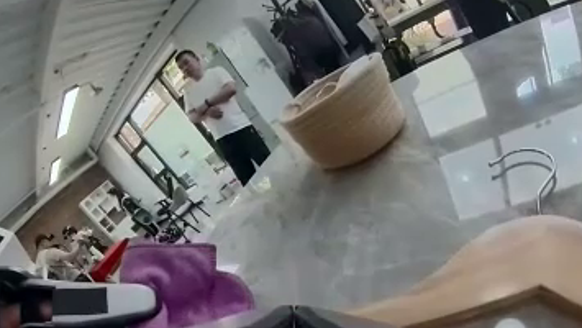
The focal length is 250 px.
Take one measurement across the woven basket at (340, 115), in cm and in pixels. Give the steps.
Real size ~ 13.8 cm
Edge pixels: (296, 143), (394, 92)
Size in the image = sqrt((394 - 296)**2 + (143 - 92)**2) = 110 px
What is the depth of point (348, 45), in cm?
245.1
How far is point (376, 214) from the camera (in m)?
0.216
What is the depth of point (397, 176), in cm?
24.0
